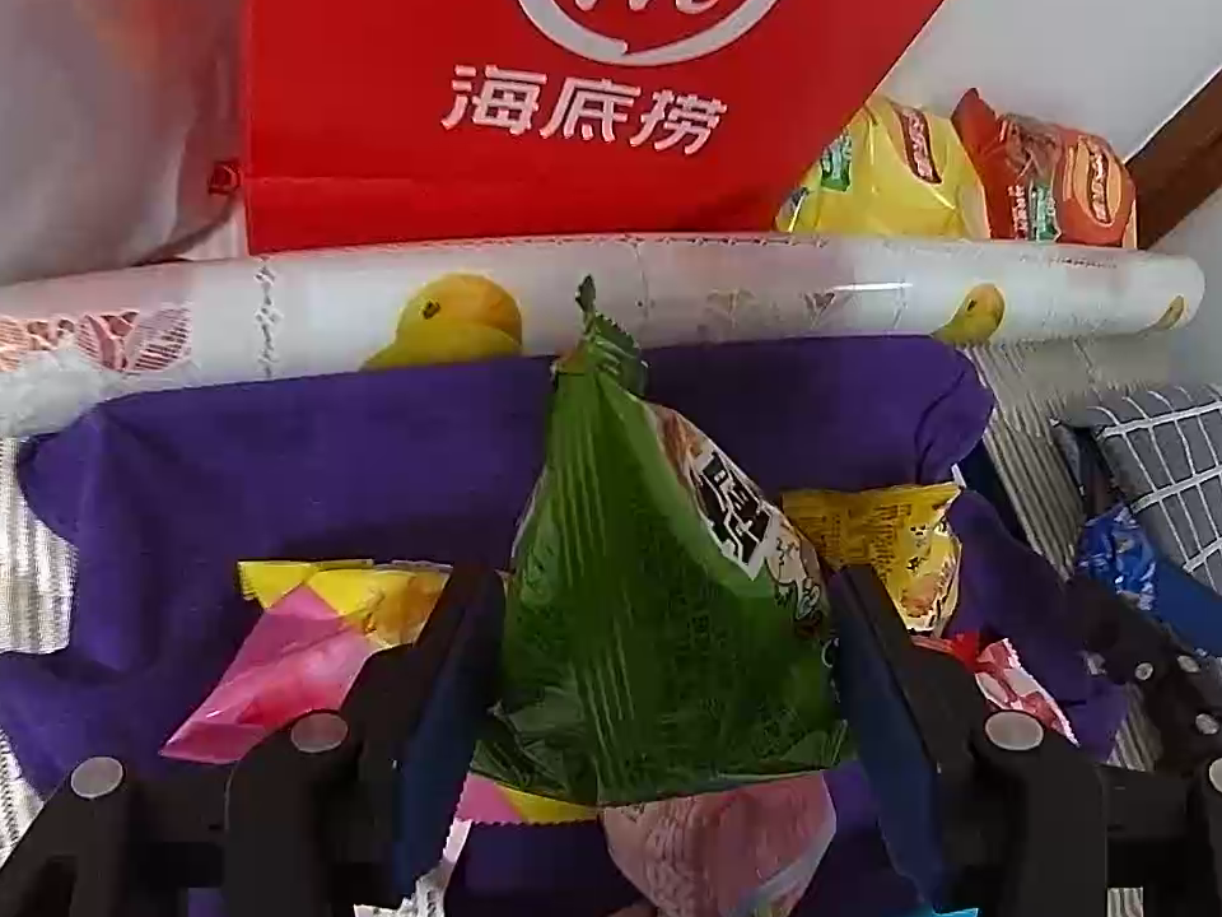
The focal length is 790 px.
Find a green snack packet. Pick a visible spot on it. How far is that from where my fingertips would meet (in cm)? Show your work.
Where the fingertips would meet: at (660, 588), depth ≈ 13.1 cm
Green snack packet: at (666, 603), depth ≈ 9.7 cm
Forward = object depth - fingertip depth = 9.7 - 13.1 = -3.4 cm
Right of the fingertips ≈ 0.1 cm
Down from the fingertips ≈ -0.7 cm
Straight-line distance = sqrt(forward^2 + right^2 + down^2) = sqrt((-3.4)^2 + 0.1^2 + (-0.7)^2) = 3.5 cm
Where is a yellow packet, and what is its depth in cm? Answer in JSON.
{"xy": [892, 529], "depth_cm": 26.3}
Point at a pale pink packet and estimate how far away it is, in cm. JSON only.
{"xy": [723, 862], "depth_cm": 15.3}
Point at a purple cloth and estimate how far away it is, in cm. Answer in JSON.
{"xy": [391, 465], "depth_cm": 23.7}
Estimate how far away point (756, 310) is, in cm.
28.7
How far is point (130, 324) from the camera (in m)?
0.18
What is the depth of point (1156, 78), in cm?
50.0
